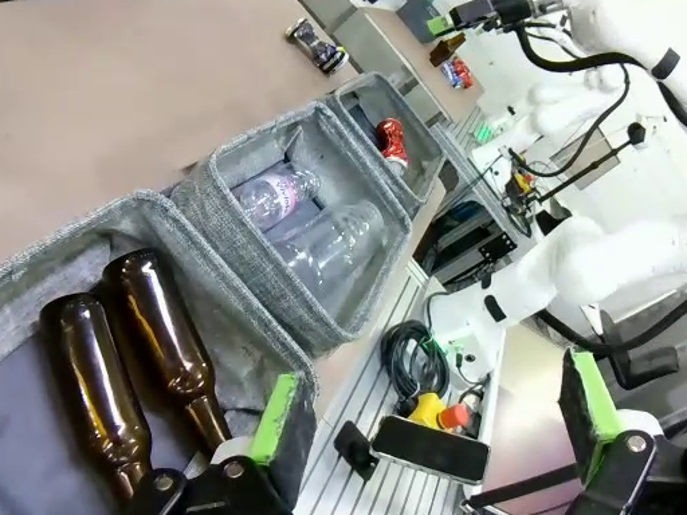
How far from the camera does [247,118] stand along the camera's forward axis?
65.2 cm

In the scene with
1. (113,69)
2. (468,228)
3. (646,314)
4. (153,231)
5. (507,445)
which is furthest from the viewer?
(646,314)

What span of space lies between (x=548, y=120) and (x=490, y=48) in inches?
61.85

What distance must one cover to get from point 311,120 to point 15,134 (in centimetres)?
38.4

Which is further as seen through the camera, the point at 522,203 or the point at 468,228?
the point at 468,228

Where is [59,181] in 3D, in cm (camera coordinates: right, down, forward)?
(-25.9, -6.8, 38.8)

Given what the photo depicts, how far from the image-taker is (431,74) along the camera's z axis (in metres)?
1.966

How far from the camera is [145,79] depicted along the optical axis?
532mm

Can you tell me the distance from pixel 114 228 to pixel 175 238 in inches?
2.12

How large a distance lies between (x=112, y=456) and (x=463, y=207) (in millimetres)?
2259

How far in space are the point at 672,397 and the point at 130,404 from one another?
11.312 ft

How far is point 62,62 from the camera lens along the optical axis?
17.46 inches

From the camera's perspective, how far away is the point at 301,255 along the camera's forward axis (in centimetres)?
56.1

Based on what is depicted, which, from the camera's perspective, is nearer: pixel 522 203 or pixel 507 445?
pixel 507 445

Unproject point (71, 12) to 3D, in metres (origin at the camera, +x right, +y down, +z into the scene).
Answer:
(-0.339, -0.302, 0.483)

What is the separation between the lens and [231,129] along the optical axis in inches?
24.08

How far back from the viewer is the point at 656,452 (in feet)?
0.281

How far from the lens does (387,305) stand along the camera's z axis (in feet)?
3.105

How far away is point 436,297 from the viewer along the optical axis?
3.400 feet

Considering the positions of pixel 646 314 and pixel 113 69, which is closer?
pixel 113 69

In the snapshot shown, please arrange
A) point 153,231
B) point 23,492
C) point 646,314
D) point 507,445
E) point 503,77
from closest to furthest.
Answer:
point 23,492
point 153,231
point 507,445
point 503,77
point 646,314

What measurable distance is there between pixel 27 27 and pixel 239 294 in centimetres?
39.9

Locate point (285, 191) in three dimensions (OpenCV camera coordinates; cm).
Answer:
(-7.4, -8.4, 60.6)
